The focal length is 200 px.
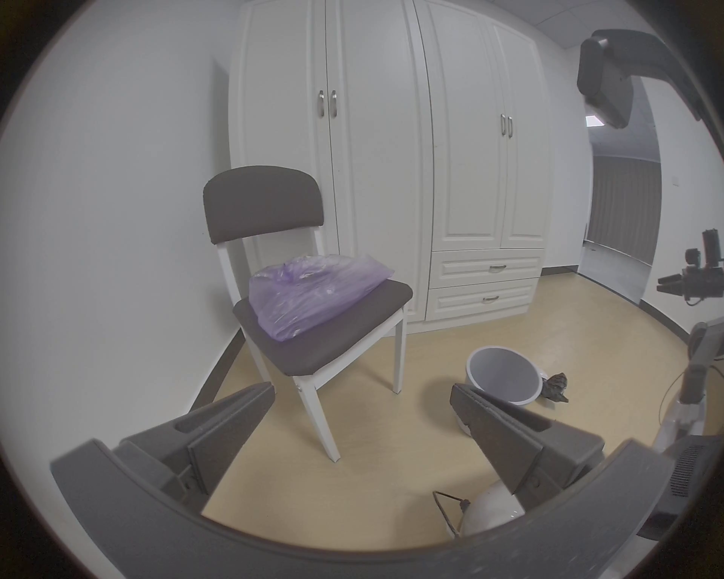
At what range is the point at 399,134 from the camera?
24.15 inches

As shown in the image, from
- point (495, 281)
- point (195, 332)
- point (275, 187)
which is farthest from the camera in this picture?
point (495, 281)

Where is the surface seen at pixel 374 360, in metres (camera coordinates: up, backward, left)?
(-0.322, -0.863, -0.061)

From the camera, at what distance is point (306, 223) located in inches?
24.82

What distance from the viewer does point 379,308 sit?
421 millimetres

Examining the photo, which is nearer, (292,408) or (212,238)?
(212,238)

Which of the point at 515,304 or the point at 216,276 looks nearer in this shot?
the point at 216,276

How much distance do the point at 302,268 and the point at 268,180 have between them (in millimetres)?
290

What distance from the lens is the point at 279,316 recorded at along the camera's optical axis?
0.304 meters

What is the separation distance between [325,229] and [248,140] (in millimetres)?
474

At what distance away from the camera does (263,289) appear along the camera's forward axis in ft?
1.191

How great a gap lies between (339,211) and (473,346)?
0.884 metres

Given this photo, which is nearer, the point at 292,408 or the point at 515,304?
the point at 292,408

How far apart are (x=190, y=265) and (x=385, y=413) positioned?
946mm

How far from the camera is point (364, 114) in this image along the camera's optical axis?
569 millimetres

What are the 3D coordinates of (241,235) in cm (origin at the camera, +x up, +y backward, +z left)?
(15.4, -48.0, 33.3)

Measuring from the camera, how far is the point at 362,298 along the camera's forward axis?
445 millimetres

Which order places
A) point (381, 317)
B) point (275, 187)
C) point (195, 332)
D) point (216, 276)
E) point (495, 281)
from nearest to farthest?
point (381, 317)
point (275, 187)
point (195, 332)
point (216, 276)
point (495, 281)

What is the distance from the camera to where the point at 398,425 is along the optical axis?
0.569 m

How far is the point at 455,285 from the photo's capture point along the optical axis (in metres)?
0.911

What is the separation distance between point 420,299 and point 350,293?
60.7 cm

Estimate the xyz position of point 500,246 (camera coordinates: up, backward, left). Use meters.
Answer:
(0.223, -0.847, -0.707)

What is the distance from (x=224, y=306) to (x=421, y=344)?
101.3 centimetres
